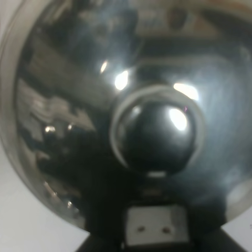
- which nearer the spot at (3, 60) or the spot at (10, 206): The spot at (3, 60)
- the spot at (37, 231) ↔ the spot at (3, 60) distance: 7.7 inches
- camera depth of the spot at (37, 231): 12.1 inches
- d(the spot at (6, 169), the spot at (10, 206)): 1.7 inches
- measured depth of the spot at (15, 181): 9.6 inches
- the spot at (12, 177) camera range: 9.4 inches
